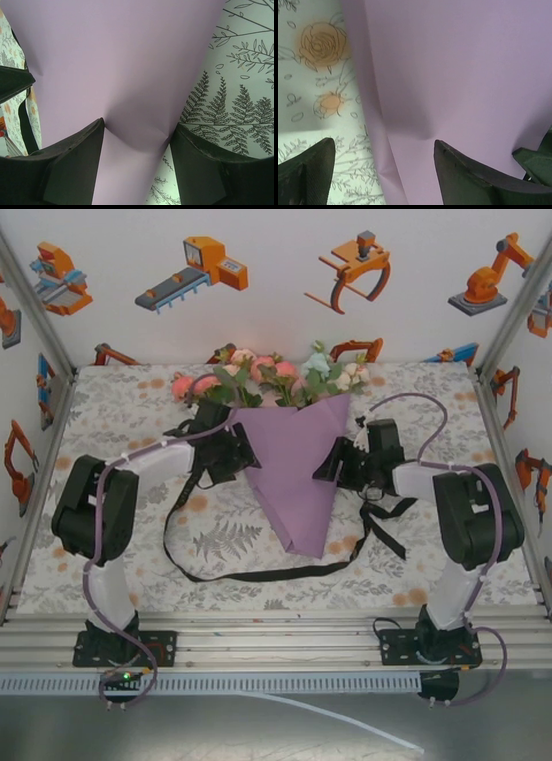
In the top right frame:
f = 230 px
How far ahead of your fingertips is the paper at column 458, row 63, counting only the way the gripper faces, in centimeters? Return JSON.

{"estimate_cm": 6}

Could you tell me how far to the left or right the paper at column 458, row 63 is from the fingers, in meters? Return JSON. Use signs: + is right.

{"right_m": 0.06}

